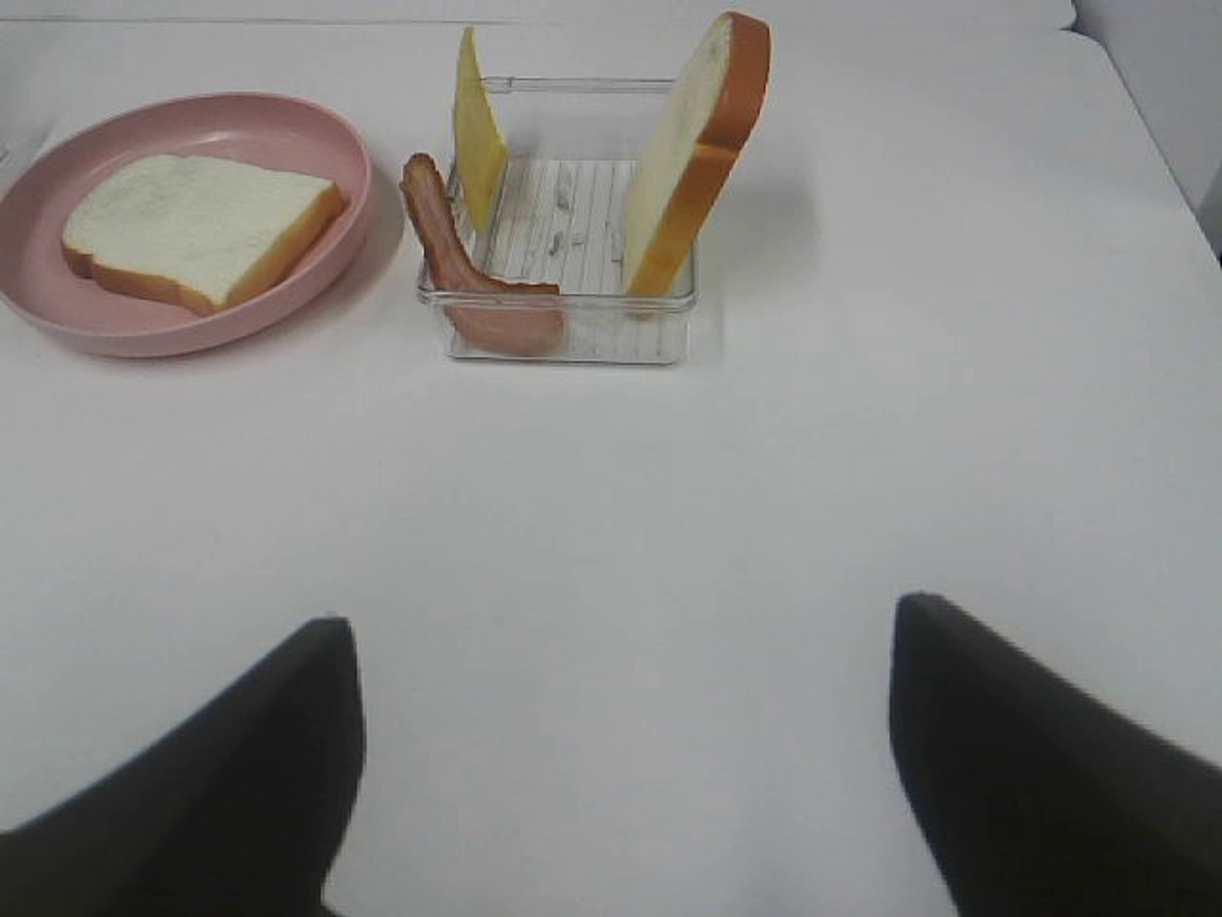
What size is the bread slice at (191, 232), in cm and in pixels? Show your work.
Real span ≈ 13.0 cm
Endpoints: (74, 210), (303, 253)
Apparent span = √((303 - 74)² + (253 - 210)²) = 233 px
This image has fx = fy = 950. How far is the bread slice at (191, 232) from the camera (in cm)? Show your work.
Depth = focal length × real span / apparent span = 950 × 13.0 / 233 = 53.0 cm
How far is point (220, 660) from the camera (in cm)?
38.2
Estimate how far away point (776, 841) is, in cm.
33.1
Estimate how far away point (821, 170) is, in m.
0.572
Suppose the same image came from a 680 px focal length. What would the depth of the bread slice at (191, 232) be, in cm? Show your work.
Depth = focal length × real span / apparent span = 680 × 13.0 / 233 = 37.9 cm
